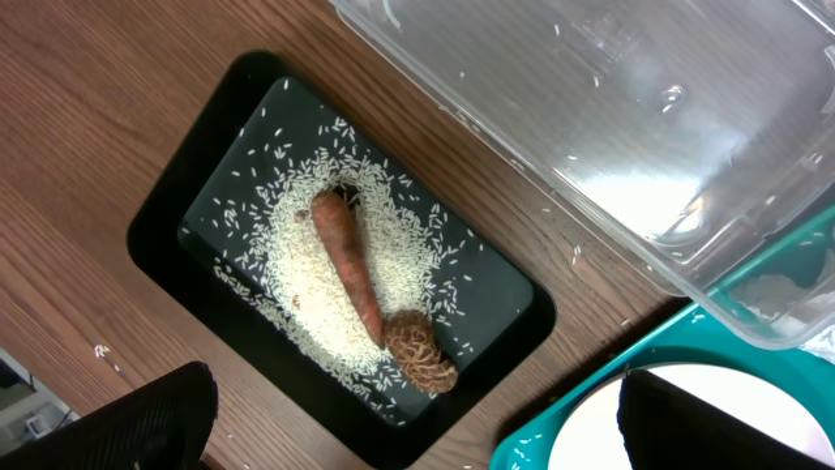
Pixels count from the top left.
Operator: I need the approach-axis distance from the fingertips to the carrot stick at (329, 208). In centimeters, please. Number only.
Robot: 20.4
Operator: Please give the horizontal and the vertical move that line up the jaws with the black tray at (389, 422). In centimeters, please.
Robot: 2.4 to the left, 21.7 down
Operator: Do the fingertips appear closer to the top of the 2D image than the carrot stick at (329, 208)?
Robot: no
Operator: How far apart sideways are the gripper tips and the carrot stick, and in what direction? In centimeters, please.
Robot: 6.2 to the left
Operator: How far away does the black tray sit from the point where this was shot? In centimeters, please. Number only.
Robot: 34.7
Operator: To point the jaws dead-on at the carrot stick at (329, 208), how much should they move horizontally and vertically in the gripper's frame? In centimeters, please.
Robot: 6.2 to the left, 4.0 down
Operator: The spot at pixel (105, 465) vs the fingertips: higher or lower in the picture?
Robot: lower
